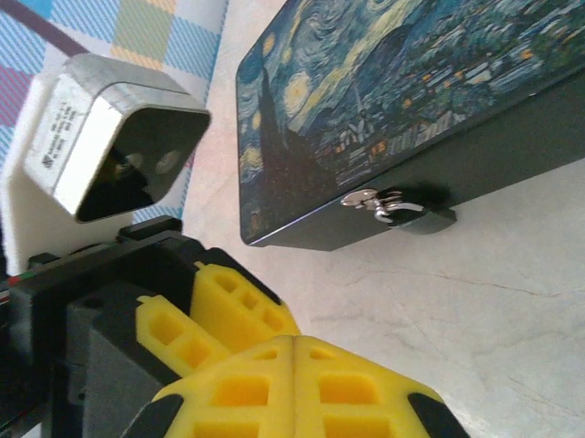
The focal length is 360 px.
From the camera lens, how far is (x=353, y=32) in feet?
0.68

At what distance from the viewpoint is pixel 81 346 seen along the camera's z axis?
10.5cm

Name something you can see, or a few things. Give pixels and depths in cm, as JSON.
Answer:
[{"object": "blue box", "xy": [393, 82], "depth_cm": 17.7}]

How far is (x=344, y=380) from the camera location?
0.07 metres

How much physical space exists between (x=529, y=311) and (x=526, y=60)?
0.13m

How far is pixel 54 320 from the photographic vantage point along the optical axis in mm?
106

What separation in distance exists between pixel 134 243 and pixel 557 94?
0.16 metres

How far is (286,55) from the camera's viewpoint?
26.6cm

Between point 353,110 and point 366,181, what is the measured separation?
0.04 m

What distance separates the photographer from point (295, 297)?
35.7cm

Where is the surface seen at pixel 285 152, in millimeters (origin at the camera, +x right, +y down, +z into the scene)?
(-2, -47, 249)

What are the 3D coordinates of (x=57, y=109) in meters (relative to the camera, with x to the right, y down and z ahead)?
(-0.059, -0.028, 0.091)

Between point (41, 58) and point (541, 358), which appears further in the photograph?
point (41, 58)

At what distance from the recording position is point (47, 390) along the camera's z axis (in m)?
0.11

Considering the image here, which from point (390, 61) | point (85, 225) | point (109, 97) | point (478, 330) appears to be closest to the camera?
point (109, 97)

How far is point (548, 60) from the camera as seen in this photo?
12.1 cm

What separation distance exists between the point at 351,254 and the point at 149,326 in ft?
0.72

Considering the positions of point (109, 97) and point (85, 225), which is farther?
point (85, 225)
